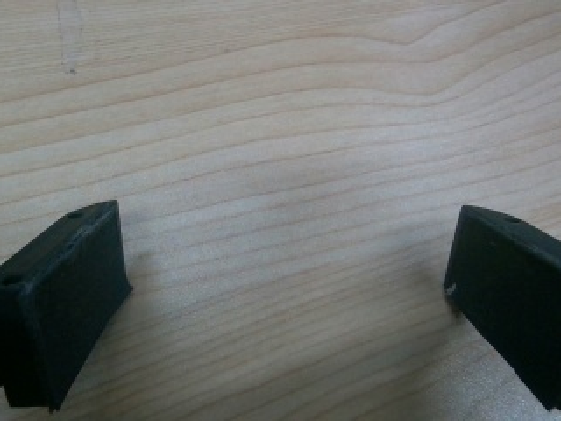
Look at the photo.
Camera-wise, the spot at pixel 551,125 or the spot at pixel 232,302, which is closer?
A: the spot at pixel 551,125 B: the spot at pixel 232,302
B

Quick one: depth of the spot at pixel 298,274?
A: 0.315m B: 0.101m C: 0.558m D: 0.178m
B

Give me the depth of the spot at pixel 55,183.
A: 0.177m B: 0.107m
B

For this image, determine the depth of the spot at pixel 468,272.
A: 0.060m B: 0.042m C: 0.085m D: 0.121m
C

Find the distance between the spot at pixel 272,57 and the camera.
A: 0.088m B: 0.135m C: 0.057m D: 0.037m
B

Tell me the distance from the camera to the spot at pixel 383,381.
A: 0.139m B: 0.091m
B

